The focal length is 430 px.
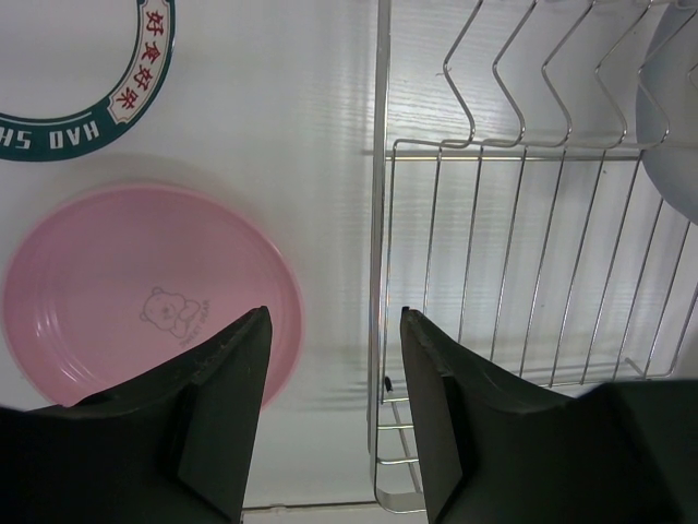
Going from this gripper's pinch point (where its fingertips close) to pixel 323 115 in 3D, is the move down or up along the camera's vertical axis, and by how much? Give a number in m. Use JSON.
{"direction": "up", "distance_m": 0.116}

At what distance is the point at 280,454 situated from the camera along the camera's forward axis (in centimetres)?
37.6

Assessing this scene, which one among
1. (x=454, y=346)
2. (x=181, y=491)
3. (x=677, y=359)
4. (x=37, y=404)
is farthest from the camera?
(x=677, y=359)

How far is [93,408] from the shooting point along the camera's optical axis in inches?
2.60

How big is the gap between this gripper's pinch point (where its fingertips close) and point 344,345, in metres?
0.203

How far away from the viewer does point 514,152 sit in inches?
12.25

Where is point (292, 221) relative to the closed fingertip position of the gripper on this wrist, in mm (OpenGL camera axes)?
(-36, 48, -156)

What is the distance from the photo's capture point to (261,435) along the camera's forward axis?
36.6cm

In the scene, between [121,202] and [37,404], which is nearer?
[121,202]

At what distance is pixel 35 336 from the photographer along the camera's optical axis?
0.296 metres

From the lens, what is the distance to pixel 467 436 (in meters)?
0.061

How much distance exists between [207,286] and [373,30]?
0.208 metres

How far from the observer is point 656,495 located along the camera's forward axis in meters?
0.029

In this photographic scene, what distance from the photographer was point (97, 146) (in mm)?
269

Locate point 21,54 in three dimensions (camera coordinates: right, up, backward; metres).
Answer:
(-0.192, 0.121, -0.246)

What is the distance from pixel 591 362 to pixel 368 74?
32.0 centimetres

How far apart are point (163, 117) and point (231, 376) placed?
0.227 metres

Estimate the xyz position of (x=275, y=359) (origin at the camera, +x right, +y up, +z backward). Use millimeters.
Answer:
(-61, -76, -334)

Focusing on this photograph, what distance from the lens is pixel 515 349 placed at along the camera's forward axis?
1.220 feet

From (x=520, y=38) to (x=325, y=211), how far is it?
0.577 ft

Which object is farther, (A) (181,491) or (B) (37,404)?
(B) (37,404)

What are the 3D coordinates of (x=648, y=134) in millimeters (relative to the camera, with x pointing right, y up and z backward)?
(224, 97, -320)

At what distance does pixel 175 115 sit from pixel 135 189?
5.5 centimetres

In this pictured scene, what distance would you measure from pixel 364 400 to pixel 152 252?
0.683ft

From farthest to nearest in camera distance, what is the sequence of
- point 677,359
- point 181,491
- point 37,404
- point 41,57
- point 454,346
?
point 677,359
point 37,404
point 41,57
point 454,346
point 181,491

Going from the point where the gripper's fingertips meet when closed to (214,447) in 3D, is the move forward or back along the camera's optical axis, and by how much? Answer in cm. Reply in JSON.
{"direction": "back", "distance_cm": 6.2}
